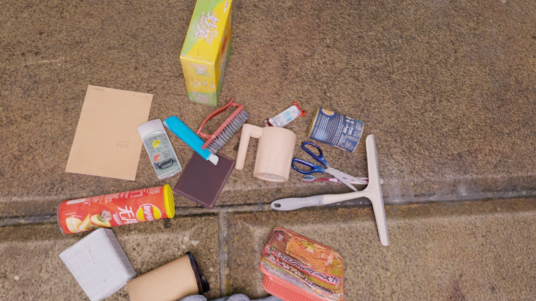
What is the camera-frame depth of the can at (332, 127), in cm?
87.4
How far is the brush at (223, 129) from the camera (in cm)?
85.1
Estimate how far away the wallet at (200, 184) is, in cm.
84.8
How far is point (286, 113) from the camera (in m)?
0.89
